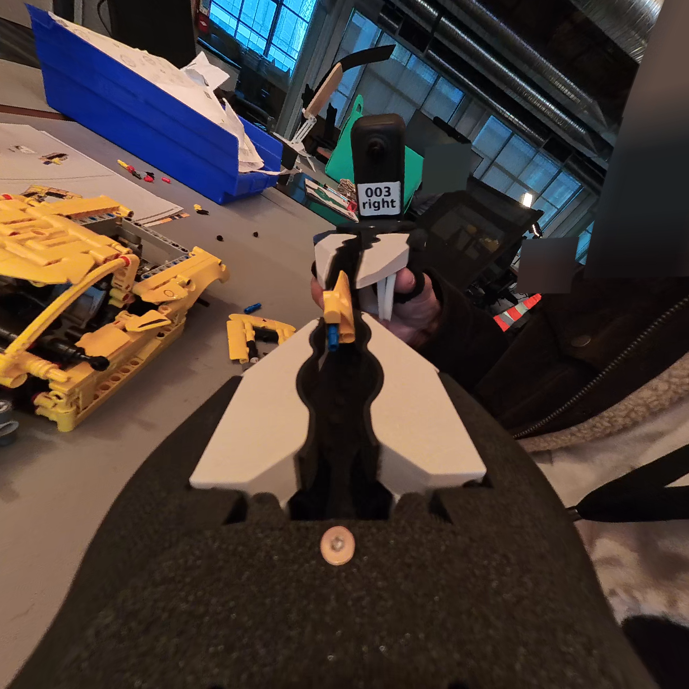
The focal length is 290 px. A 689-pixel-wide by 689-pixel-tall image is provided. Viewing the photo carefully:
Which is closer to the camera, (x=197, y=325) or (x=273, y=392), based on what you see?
(x=273, y=392)

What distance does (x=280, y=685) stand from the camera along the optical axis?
37 millimetres

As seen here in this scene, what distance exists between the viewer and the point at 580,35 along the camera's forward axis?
3.376 m

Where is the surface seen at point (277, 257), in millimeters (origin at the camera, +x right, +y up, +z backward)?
(-100, 130, -430)

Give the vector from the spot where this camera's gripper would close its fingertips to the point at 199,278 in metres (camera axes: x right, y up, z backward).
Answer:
(-0.114, 0.038, -0.075)

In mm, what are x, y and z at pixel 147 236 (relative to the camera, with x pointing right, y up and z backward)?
(-163, 90, -239)

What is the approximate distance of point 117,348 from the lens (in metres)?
0.157

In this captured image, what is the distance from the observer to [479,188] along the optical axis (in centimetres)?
122.4

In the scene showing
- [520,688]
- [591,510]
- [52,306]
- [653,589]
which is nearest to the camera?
[520,688]

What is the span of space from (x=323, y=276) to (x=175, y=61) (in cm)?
156.4

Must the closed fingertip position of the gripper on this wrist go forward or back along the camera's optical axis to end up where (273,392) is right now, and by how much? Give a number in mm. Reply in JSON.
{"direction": "back", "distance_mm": 65}

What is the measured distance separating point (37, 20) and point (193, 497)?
629mm

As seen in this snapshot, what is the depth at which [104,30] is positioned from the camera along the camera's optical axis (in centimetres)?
275.5

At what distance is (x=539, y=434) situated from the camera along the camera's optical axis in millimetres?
258

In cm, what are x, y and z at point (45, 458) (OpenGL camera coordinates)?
(-14.4, -5.5, -13.9)

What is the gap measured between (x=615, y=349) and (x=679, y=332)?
0.038 metres

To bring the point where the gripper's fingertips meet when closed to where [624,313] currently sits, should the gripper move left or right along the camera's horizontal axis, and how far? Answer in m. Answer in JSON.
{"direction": "right", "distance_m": 0.236}

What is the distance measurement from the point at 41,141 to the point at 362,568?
53.2 cm

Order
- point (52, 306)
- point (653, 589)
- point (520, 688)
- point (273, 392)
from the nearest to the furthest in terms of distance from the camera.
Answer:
point (520, 688) → point (273, 392) → point (52, 306) → point (653, 589)

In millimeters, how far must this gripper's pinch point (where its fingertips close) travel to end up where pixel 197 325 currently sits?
161

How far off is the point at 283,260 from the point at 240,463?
0.401 m

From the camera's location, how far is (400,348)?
0.352 feet

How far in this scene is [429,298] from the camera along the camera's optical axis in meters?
0.297

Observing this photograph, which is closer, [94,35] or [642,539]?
[642,539]

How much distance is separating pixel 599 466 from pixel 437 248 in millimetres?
1158

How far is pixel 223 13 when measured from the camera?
4388 mm

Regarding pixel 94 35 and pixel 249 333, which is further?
pixel 94 35
